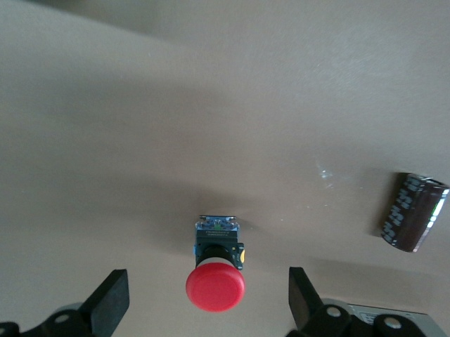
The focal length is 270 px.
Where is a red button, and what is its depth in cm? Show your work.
Position in the image: (214, 284)
Edges: (185, 287), (245, 287)
Apparent size = 245 - 185 = 60 px
Actual size ≈ 3.8 cm
Distance from the camera = focal length · actual size / apparent size = 270 · 3.8 / 60 = 17.1 cm
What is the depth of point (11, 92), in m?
0.203
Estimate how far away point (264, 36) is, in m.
0.194
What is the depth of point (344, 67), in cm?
20.2
